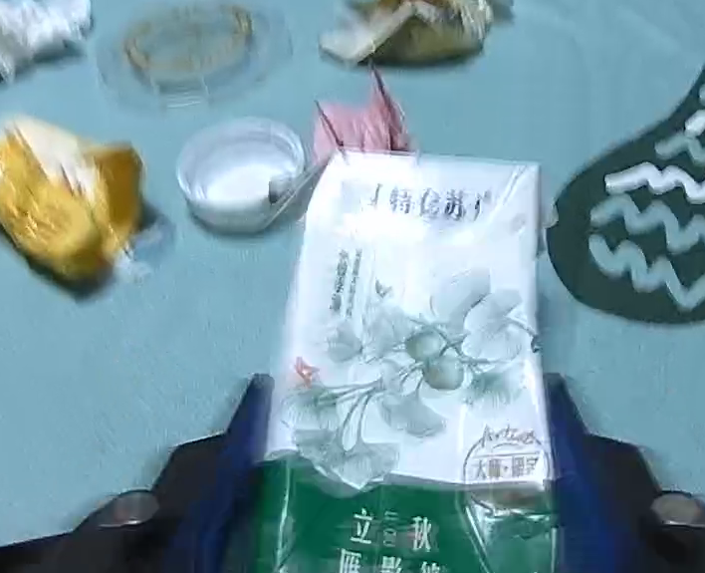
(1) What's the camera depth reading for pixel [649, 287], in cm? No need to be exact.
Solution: 17 cm
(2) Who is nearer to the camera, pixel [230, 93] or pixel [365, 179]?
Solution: pixel [365, 179]
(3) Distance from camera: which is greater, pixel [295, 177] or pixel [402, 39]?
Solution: pixel [402, 39]
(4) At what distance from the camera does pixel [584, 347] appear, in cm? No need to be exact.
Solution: 16 cm
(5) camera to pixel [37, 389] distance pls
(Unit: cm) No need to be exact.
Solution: 15 cm
